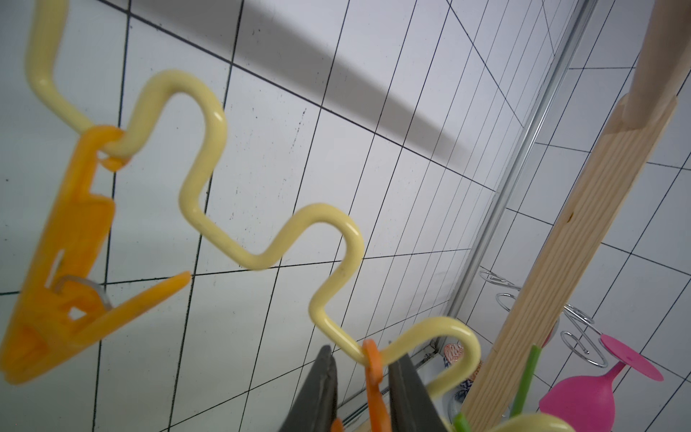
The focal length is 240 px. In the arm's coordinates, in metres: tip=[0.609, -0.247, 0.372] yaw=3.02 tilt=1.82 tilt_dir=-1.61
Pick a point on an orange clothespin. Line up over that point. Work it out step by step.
Orange clothespin: at (375, 404)
Going straight down, the gripper lands at: (357, 354)
Offset right in the image ≈ 0.007 m
Offset up in the image ≈ -0.017 m
Image right, in the arm's axes = (cos(yaw), sin(yaw)) = (cos(3.02), sin(3.02)) = (-0.993, 0.121)
Image up, in the arm's axes = (-sin(yaw), cos(yaw)) = (-0.121, -0.993)
Move = offset right × image right + offset up × image up = 0.007 × (-0.993, 0.121) + (-0.017) × (-0.121, -0.993) = (-0.005, 0.018) m
Goal = tip + move = (0.609, -0.247) + (-0.005, 0.018) = (0.604, -0.229) m
Length of the move = √((-0.005)² + 0.018²) = 0.019 m
Lined up to begin with (within 0.02 m)? 0.019 < 0.02, so yes
